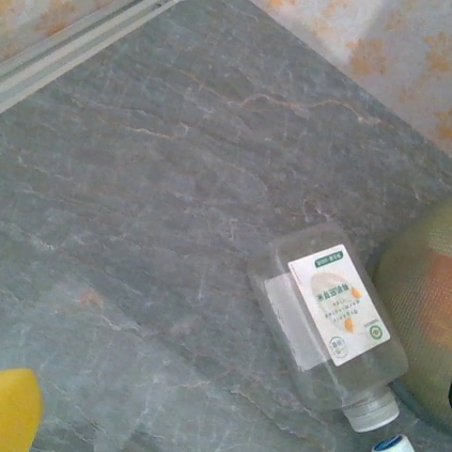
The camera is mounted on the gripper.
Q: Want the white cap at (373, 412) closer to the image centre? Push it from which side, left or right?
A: right
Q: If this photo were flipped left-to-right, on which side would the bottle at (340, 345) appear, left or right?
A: left
